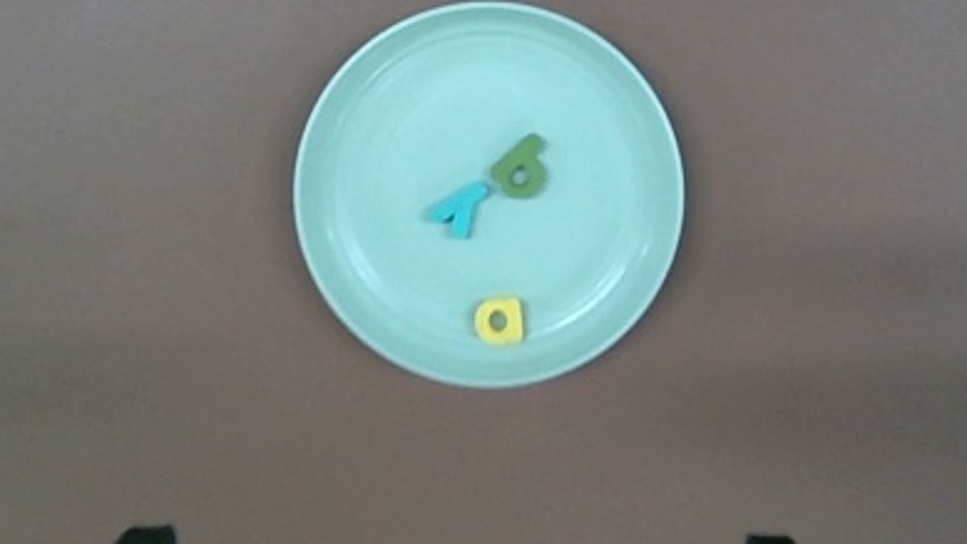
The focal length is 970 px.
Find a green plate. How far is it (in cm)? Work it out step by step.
Location: (468, 78)
Opposite edges: (294, 194), (682, 194)
Span in the image = 682 - 294 = 388 px
Physical span ≈ 19.7 cm
Depth = focal length · physical span / span in the image = 970 · 19.7 / 388 = 49.2 cm
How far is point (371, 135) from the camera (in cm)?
50.2
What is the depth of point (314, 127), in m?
0.484
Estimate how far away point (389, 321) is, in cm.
51.6
